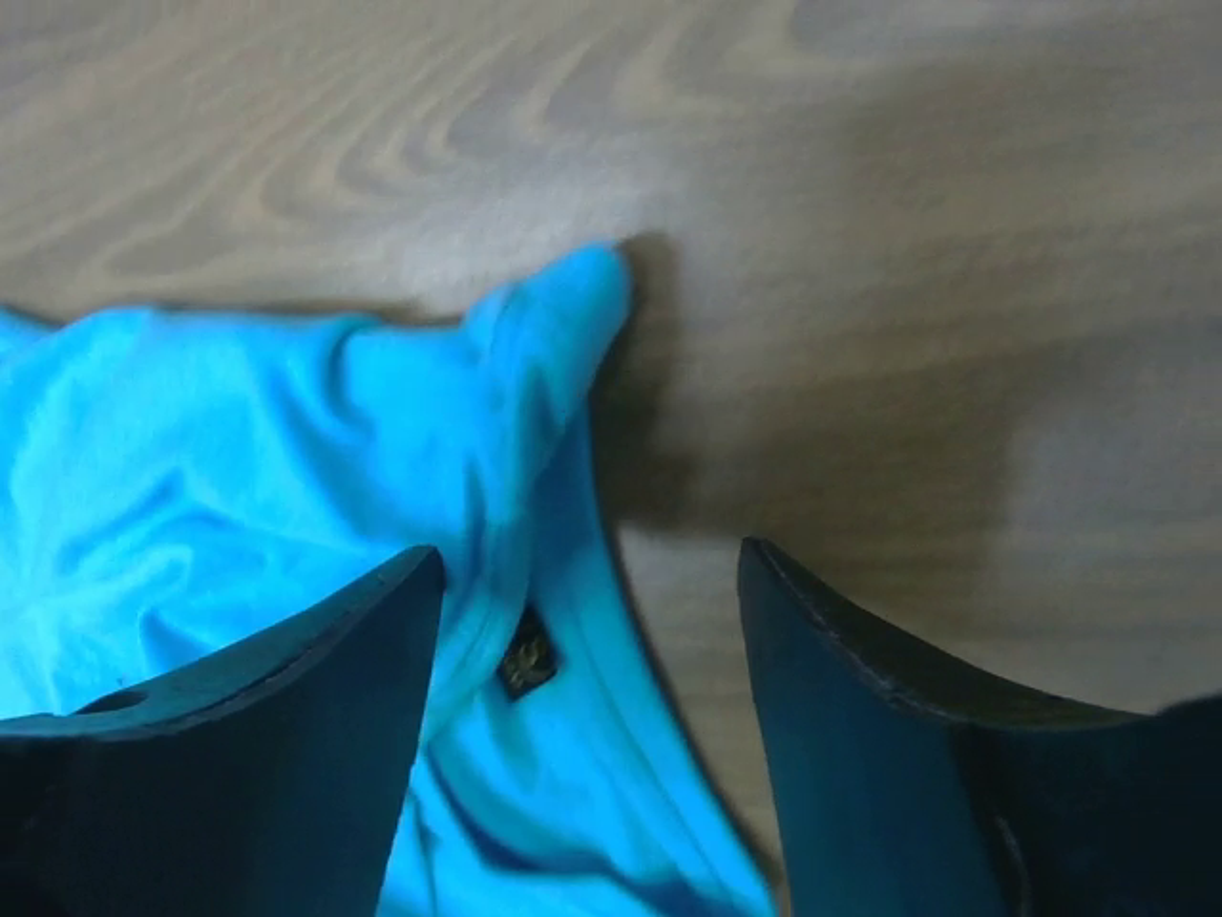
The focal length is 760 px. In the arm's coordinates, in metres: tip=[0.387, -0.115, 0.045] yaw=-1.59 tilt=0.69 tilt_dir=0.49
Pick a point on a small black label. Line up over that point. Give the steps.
Small black label: at (527, 667)
Going straight down, the gripper lands at: (617, 534)
Offset right in the image ≈ -0.019 m
Offset up in the image ≈ -0.032 m
Image right, in the arm's axes = (cos(yaw), sin(yaw)) = (cos(-1.59), sin(-1.59)) = (-0.019, -1.000)
Image up, in the arm's axes = (-sin(yaw), cos(yaw)) = (1.000, -0.019)
Move = offset right × image right + offset up × image up = -0.019 × (-0.019, -1.000) + (-0.032) × (1.000, -0.019) = (-0.032, 0.020) m
Target = tip + move = (0.387, -0.115) + (-0.032, 0.020) = (0.355, -0.095) m
Distance to move = √((-0.032)² + 0.020²) = 0.038 m
Already lined up (within 0.02 m)? 0.038 ≥ 0.02, so no
